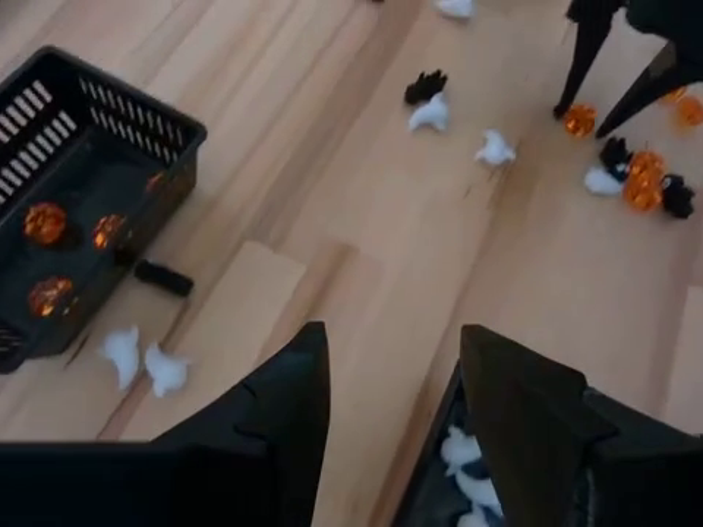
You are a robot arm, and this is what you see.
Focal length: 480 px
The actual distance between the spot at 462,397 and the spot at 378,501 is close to 0.07 meters.
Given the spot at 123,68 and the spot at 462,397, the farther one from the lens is the spot at 123,68.
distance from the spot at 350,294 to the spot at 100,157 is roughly 0.19 meters
